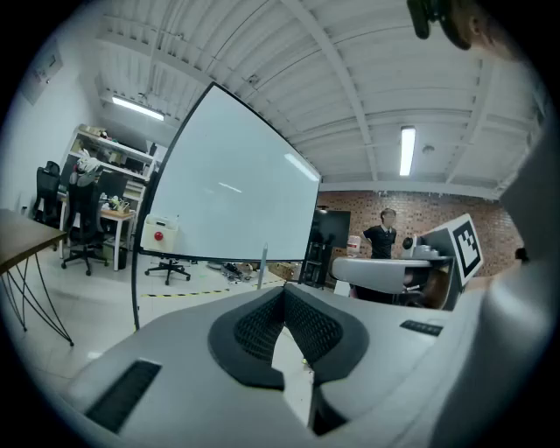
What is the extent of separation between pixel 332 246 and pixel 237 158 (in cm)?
204.4

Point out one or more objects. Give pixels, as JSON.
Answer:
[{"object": "thin pole", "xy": [262, 264]}]

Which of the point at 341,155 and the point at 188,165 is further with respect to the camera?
the point at 341,155

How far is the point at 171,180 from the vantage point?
1.218 feet

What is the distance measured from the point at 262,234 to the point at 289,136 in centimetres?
213.0

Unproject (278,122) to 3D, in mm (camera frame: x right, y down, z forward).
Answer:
(-35, -1620, 1811)

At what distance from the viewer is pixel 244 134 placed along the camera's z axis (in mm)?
548

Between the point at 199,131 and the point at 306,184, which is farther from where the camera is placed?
the point at 306,184

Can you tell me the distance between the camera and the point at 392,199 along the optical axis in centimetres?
209.1

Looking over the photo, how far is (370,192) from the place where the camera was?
238.4 cm

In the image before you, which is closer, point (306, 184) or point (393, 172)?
point (306, 184)

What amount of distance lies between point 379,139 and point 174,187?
2448 mm

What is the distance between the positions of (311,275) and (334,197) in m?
1.794

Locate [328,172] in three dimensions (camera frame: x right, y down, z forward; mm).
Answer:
(1127, -1201, 2893)

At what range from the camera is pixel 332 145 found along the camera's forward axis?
2025 mm

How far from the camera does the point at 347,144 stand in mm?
1885

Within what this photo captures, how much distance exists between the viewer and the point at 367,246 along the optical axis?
89.21 inches

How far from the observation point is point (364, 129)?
4.443ft
